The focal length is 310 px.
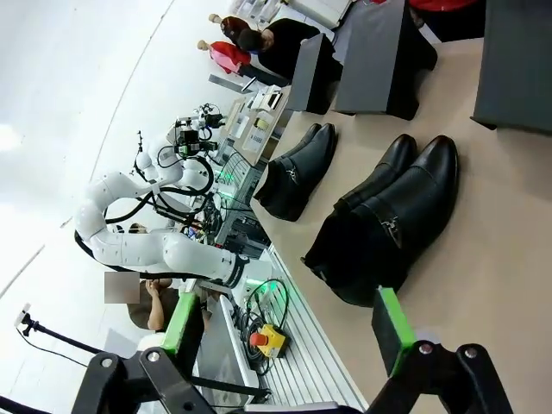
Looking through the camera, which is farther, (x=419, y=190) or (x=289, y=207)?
(x=289, y=207)

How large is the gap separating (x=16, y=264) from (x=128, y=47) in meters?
3.271

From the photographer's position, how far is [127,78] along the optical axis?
3855 millimetres

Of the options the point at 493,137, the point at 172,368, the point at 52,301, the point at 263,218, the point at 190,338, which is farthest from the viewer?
the point at 52,301

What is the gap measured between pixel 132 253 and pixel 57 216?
4065 mm

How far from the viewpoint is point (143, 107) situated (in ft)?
13.258

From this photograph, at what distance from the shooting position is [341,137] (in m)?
0.745

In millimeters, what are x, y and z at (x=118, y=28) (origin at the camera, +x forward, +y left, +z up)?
(3605, 2318, 2712)

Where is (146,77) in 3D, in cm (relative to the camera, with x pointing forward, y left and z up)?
(394.7, 187.9, 195.6)

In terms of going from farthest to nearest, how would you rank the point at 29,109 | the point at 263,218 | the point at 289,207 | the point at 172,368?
1. the point at 29,109
2. the point at 263,218
3. the point at 289,207
4. the point at 172,368

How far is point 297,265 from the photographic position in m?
0.708

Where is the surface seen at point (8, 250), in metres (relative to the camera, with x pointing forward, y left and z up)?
(2.773, 3.267, -0.457)

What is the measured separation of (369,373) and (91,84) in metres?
4.768

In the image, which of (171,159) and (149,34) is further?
(149,34)

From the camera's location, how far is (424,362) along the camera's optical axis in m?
0.096

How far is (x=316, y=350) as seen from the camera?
2.380ft

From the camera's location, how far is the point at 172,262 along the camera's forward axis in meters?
0.952

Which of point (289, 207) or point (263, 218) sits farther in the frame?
point (263, 218)

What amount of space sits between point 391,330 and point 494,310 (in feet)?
0.816

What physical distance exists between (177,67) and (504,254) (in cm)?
468.6

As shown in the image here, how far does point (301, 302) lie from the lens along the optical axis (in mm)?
883

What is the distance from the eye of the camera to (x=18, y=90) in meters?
3.220

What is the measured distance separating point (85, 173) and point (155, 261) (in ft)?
12.783
